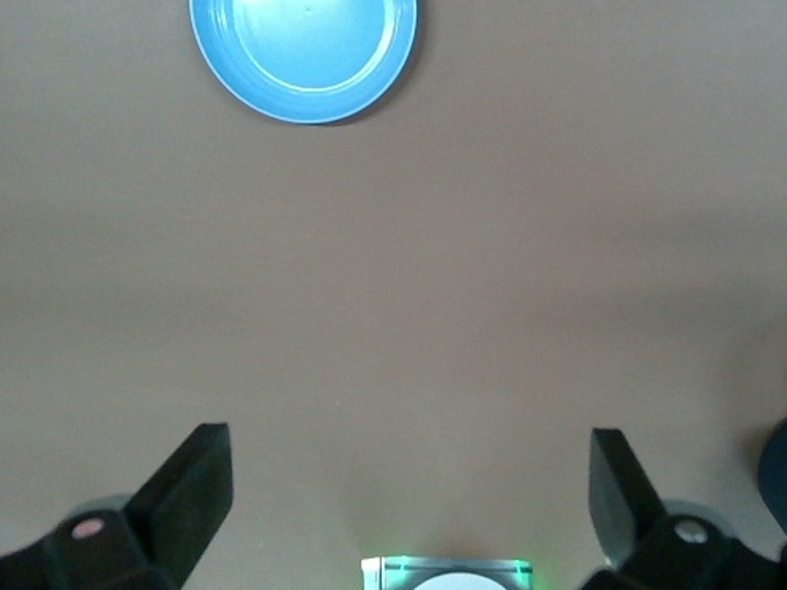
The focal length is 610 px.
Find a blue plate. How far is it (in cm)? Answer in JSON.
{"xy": [303, 0], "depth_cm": 54.7}
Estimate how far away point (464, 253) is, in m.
0.609
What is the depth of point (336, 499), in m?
0.681
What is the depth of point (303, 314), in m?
0.627
